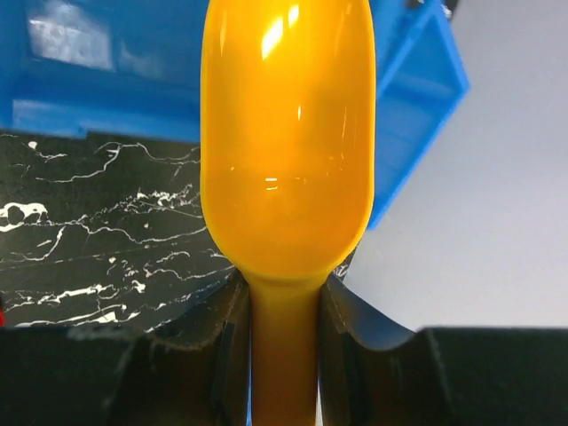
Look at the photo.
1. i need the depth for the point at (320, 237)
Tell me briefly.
Looks like 0.114 metres.
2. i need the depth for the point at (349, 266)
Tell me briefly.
Looks like 0.703 metres.
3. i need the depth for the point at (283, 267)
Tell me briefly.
Looks like 0.113 metres.
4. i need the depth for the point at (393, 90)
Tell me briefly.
Looks like 0.451 metres.
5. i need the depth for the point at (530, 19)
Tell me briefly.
Looks like 0.435 metres.
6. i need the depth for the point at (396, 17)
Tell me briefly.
Looks like 0.301 metres.
